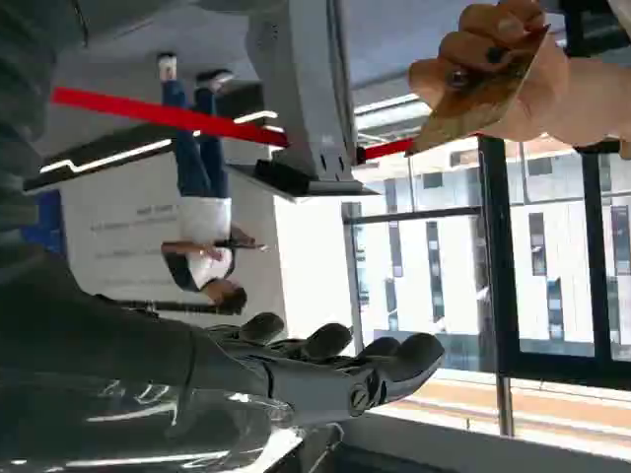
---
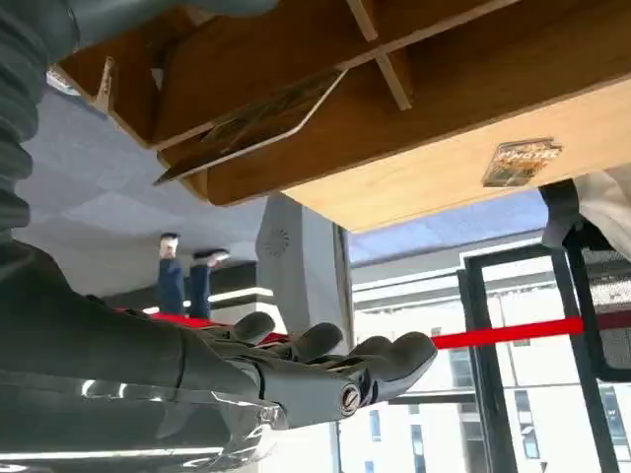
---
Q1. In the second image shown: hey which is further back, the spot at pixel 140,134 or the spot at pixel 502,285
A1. The spot at pixel 502,285.

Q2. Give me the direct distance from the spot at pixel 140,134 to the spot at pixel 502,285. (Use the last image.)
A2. 3.51 meters.

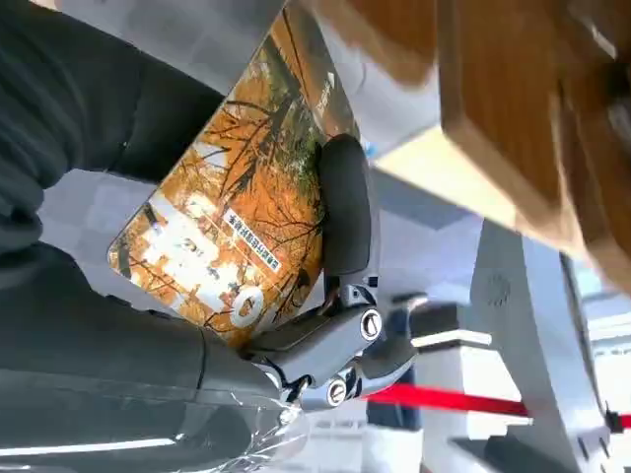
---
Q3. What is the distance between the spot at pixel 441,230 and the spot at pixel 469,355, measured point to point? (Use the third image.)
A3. 1.24 meters.

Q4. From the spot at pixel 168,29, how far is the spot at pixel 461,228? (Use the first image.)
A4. 2.59 meters.

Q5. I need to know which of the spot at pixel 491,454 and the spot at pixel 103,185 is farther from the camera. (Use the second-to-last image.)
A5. The spot at pixel 491,454.

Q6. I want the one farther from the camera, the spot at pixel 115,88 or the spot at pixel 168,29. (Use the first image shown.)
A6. The spot at pixel 115,88.

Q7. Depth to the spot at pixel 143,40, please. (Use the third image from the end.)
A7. 2.37 meters.

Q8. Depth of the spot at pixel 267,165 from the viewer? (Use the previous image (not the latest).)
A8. 0.18 meters.

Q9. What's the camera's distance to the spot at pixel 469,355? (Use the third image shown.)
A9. 2.77 meters.

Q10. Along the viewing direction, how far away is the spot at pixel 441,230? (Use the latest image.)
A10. 1.95 meters.

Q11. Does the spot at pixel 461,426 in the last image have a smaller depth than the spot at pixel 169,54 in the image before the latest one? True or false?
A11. False.

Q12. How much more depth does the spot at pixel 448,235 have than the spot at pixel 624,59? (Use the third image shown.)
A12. 1.93 meters.

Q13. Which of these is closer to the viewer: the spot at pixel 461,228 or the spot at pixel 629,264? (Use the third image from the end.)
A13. The spot at pixel 629,264.

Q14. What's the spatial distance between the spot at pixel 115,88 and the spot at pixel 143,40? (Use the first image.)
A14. 0.84 meters.

